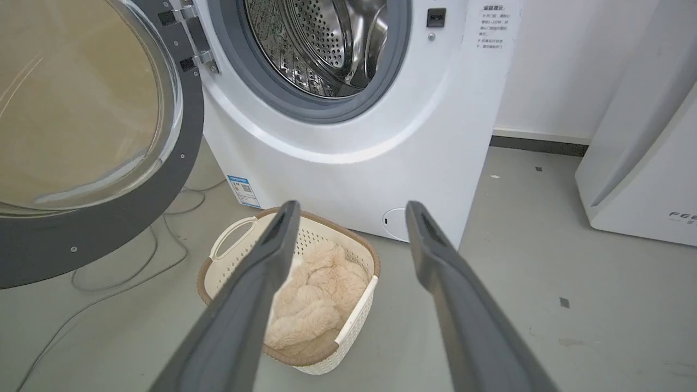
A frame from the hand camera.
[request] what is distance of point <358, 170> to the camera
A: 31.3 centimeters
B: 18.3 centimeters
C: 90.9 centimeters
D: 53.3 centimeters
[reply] D
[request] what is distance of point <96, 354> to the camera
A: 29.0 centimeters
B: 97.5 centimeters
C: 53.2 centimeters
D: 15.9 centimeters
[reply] C
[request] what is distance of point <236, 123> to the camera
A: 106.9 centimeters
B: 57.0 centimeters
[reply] B
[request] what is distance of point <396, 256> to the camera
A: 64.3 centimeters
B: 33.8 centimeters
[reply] A
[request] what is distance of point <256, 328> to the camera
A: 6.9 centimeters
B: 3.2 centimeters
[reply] A
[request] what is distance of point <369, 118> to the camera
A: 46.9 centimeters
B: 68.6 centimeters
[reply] A
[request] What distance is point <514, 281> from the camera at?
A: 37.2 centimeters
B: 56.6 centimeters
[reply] B
